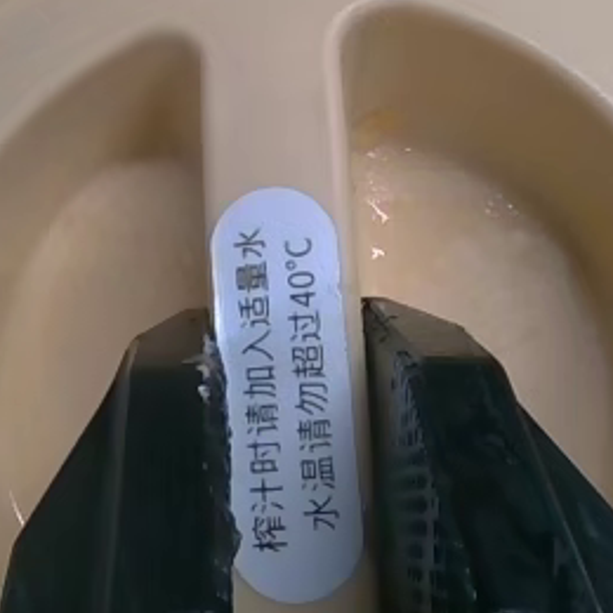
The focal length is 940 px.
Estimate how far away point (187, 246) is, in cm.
11.6
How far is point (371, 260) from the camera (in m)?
0.11
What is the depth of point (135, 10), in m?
0.11
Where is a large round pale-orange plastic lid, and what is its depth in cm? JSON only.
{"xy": [569, 144], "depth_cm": 10.7}
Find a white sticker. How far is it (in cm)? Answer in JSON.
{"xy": [277, 262], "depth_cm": 9.3}
